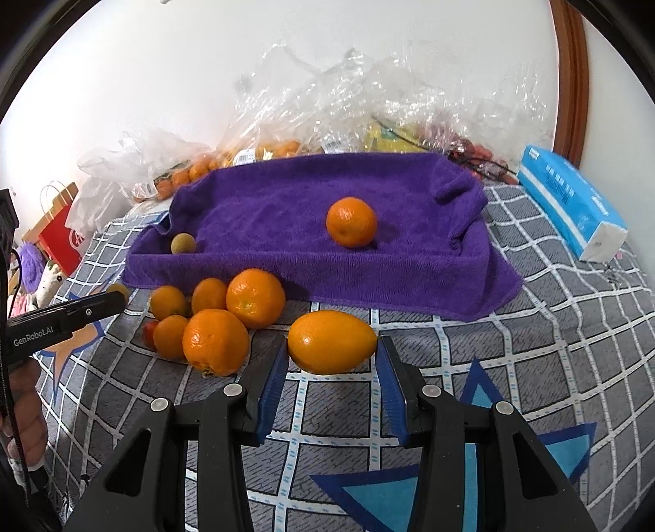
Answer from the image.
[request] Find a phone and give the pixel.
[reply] phone not found
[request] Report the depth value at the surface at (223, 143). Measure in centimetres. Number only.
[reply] 40
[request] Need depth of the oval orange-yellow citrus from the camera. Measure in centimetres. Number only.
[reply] 11
